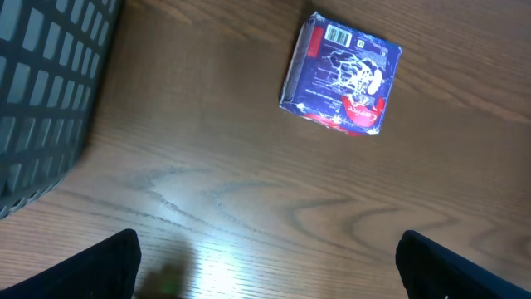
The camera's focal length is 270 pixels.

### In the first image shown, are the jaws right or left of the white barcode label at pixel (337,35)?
left

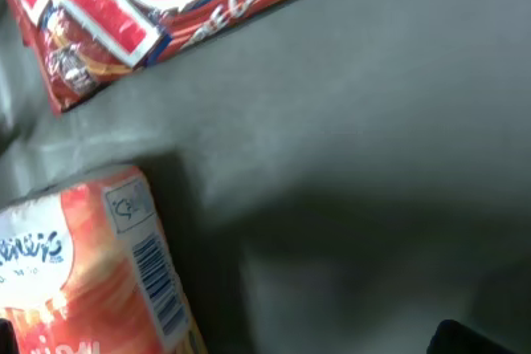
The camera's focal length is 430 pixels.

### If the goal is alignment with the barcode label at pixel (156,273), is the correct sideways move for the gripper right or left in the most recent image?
left

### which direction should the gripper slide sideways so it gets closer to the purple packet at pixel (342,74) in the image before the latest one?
right

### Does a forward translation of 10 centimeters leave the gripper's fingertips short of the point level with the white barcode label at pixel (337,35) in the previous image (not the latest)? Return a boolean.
true

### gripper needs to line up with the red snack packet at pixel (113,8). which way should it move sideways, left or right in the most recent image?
left

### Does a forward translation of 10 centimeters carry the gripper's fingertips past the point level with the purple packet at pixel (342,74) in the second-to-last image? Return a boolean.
false

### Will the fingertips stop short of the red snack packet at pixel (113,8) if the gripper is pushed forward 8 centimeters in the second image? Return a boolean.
false

